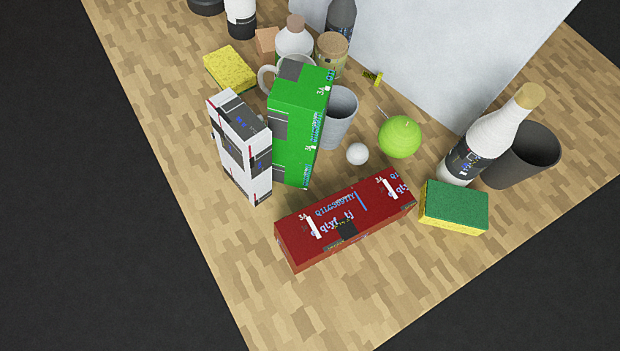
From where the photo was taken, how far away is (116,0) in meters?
0.77

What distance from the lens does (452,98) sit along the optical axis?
64.6cm

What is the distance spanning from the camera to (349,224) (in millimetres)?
530

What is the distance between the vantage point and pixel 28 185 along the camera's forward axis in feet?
4.80

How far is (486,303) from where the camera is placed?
4.661 feet

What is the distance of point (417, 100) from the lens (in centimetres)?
71.0

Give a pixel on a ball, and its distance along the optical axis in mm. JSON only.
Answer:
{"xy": [357, 153], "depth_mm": 613}

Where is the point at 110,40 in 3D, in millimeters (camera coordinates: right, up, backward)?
(-396, 268, -721)

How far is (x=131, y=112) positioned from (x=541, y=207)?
1.63 meters

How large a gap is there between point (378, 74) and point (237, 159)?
1.270ft

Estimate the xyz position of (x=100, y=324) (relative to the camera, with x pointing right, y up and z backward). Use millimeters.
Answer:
(-730, -518, -1266)

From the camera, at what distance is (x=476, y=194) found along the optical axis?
60.0 centimetres

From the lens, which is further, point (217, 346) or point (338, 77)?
point (217, 346)

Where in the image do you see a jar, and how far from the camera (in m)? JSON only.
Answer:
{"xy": [332, 53], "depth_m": 0.626}

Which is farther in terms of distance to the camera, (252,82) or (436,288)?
(252,82)

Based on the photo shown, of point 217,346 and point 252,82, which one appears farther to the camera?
point 217,346

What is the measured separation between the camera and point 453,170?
0.60 m

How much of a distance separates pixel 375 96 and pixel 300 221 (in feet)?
1.08

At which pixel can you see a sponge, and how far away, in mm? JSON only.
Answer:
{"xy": [229, 70], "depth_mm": 674}

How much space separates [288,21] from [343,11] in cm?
10.9

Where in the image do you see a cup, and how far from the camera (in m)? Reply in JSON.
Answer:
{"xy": [528, 148], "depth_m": 0.621}
